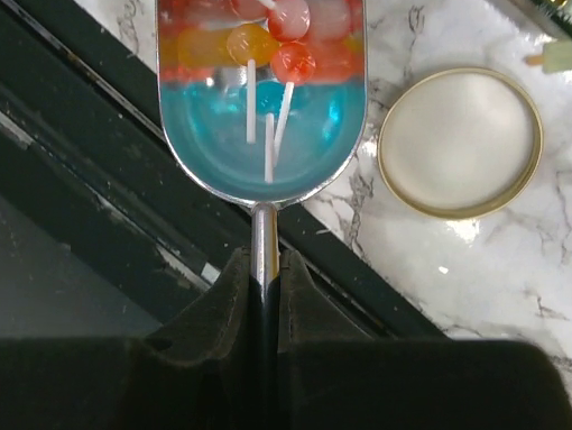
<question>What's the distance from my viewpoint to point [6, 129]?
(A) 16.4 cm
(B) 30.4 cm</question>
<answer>(B)</answer>
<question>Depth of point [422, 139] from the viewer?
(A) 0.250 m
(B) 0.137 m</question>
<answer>(A)</answer>
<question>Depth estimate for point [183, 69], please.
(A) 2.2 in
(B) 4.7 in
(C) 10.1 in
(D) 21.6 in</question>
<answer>(B)</answer>
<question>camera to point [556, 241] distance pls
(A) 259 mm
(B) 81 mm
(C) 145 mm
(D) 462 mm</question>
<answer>(A)</answer>
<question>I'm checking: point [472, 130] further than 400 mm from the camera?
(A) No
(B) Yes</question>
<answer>(A)</answer>
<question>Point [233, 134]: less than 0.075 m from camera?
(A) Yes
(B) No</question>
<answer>(B)</answer>
